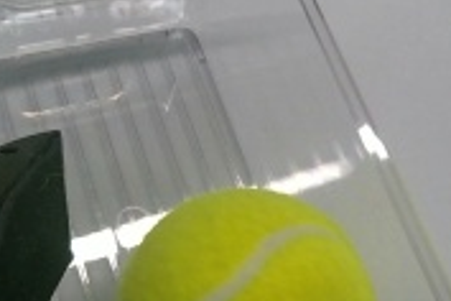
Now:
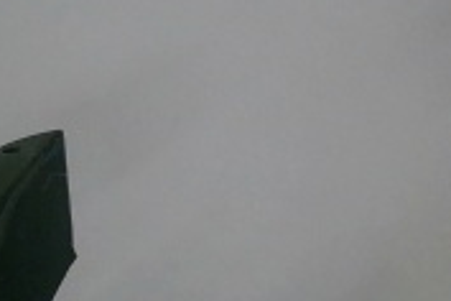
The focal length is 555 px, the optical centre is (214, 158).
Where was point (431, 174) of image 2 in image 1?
out of view
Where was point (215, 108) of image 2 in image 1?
out of view
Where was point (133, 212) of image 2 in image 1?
out of view
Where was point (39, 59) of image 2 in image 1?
out of view
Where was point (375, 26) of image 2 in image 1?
out of view
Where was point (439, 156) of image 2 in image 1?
out of view
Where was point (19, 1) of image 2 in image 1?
out of view
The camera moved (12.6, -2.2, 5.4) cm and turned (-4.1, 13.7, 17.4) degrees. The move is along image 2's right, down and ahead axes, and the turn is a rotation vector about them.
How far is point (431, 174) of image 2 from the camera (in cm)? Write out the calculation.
Same point in image 1: out of view, so can't triangulate
Depth ≈ 25.2 cm
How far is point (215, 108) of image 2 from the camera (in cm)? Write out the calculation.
Same point in image 1: out of view, so can't triangulate
Depth ≈ 22.6 cm
